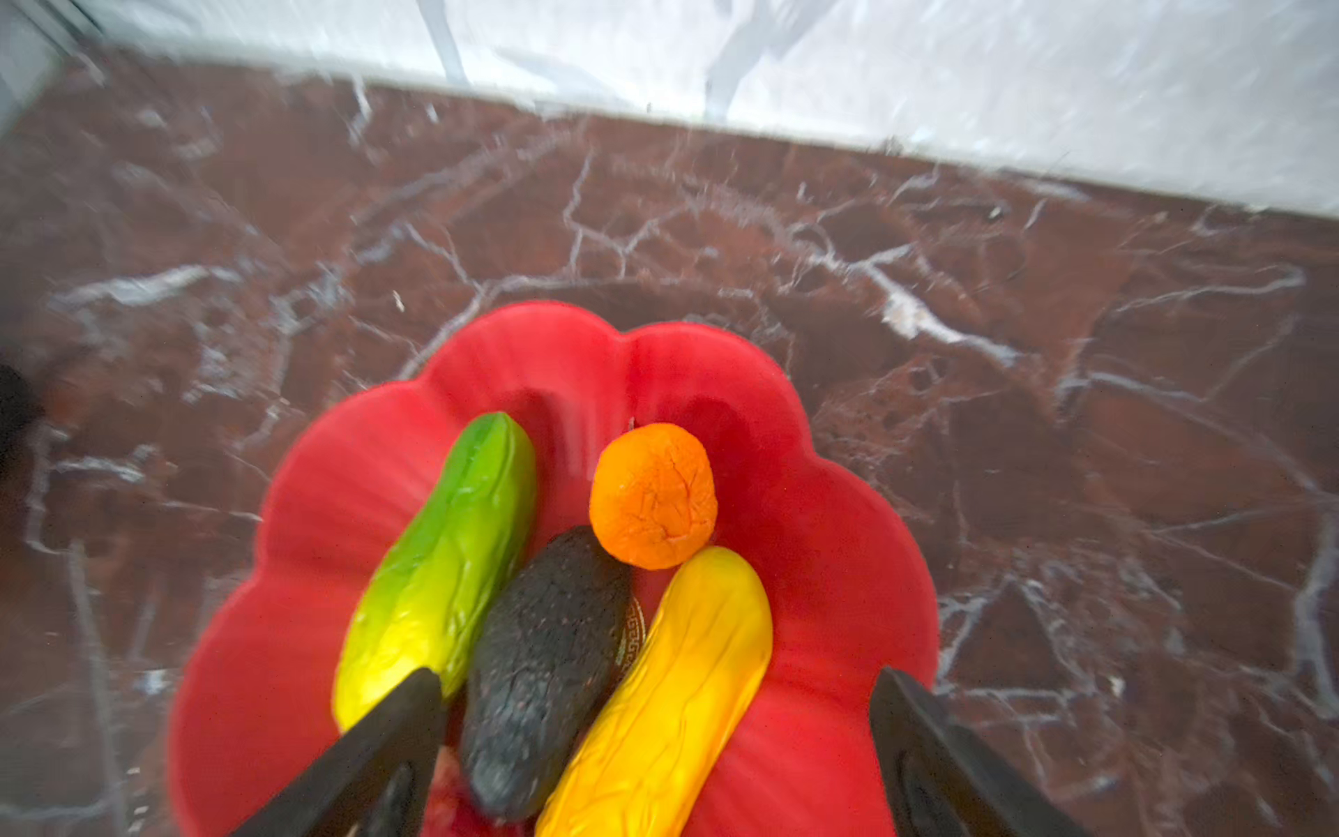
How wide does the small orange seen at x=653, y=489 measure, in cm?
4.5 cm
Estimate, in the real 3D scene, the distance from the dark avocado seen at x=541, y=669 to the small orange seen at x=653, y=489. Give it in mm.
67 mm
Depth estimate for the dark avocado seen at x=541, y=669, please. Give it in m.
0.158 m
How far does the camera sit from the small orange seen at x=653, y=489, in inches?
6.4 in
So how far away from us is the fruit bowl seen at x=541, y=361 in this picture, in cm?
21.0 cm
